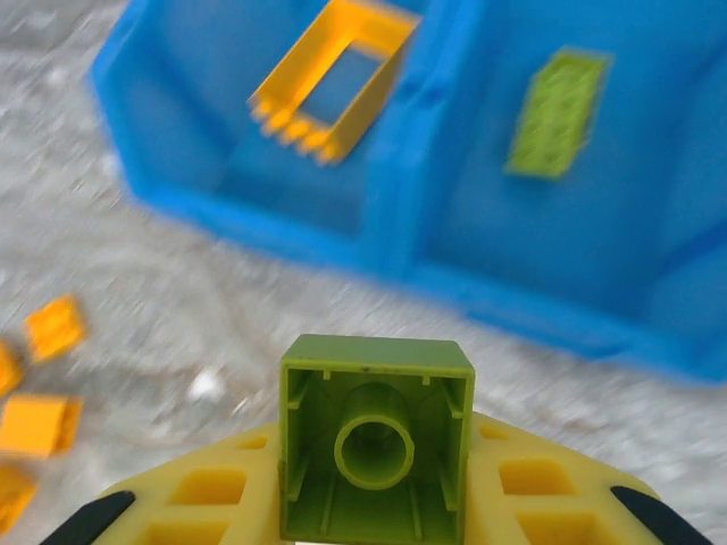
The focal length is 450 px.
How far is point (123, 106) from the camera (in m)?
0.214
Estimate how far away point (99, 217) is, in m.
0.314
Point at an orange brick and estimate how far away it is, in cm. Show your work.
Pixel: (39, 426)
Edge pixels: (37, 456), (42, 396)
Size in the image = sqrt((42 - 37)**2 + (456 - 396)**2) = 60 px
Actual size ~ 3.4 cm
Distance = focal length * actual size / size in the image = 450 * 3.4 / 60 = 25.5 cm
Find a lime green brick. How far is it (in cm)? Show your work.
Pixel: (563, 91)
Edge pixels: (524, 105), (589, 123)
Size in the image = sqrt((589 - 524)**2 + (123 - 105)**2) = 67 px
Actual size ~ 3.8 cm
Distance = focal length * actual size / size in the image = 450 * 3.8 / 67 = 25.5 cm
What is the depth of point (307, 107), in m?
0.313
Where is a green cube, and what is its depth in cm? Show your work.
Pixel: (377, 409)
Edge pixels: (282, 437), (468, 444)
Size in the image = sqrt((468 - 282)**2 + (444 - 437)**2) = 186 px
Actual size ~ 3.0 cm
Distance = focal length * actual size / size in the image = 450 * 3.0 / 186 = 7.3 cm
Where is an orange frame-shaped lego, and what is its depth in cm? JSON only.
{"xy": [367, 27], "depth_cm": 30.1}
